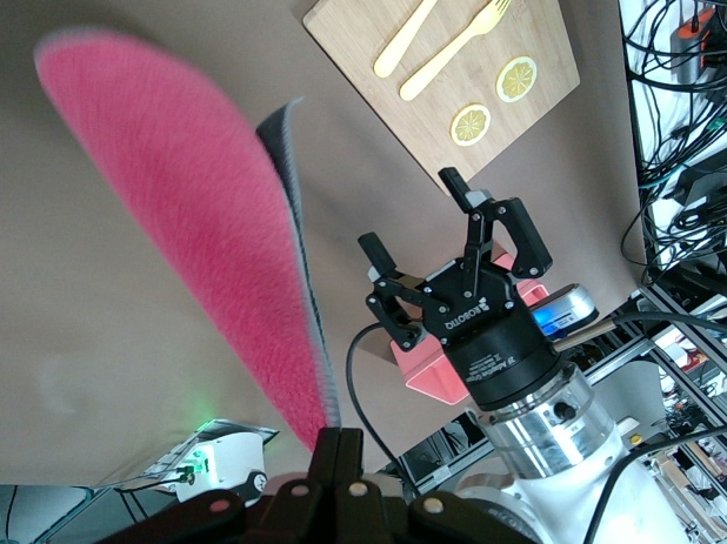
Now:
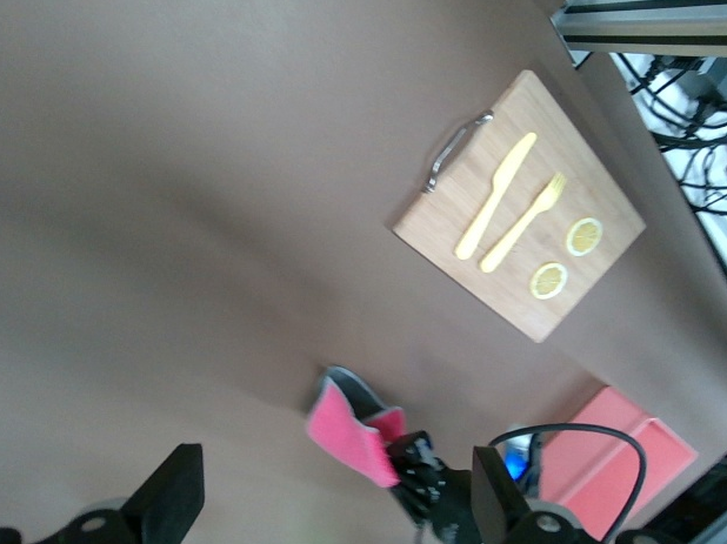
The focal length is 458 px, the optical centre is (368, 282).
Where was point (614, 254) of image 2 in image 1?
[542, 108]
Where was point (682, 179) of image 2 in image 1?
[629, 36]
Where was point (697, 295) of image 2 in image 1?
[607, 173]
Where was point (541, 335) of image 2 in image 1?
hidden
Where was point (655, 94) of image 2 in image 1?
out of view
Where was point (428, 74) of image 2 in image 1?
out of view
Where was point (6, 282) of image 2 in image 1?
out of view
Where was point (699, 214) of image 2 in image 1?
[633, 83]
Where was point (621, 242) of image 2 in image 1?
[552, 96]
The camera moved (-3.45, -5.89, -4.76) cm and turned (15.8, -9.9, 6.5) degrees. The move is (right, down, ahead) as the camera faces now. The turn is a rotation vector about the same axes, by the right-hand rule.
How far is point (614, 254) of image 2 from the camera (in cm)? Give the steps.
Same point in image 1: (542, 108)
Lens distortion: small
Without the rotation = (542, 108) rotated by (-15.8, 9.9, -6.5) degrees = (609, 211)
Disparity in y = 211 − 254 = -43 px
Pixels from centre = 211 − 282 = -71 px
Depth = (focal length × move down − pixels from centre × move ahead) ÷ disparity = (458 × (-5.89) − (-71) × (-4.76)) ÷ (-43) = (-2697.62 − 337.96) ÷ (-43) = -3035.58 ÷ (-43) = 70.6 cm
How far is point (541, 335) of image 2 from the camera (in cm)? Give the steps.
Same point in image 1: hidden, so can't triangulate
Depth by eye ≈ 72.1 cm
